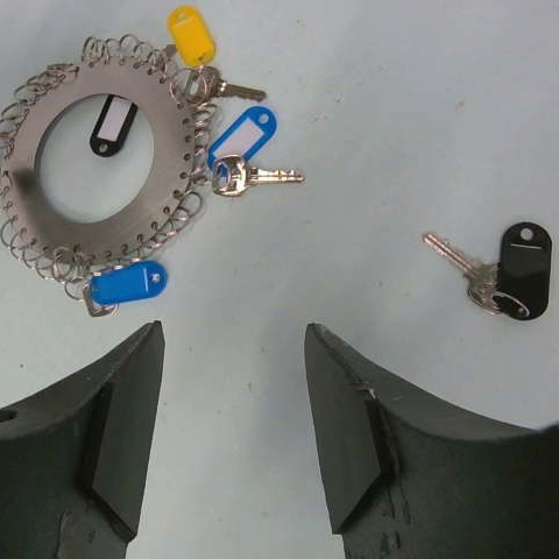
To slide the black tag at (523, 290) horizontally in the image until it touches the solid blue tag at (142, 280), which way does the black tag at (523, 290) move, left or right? left
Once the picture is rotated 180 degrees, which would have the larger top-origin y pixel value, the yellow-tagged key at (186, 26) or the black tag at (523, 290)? the yellow-tagged key
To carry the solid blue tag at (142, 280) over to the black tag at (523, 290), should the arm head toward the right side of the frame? yes
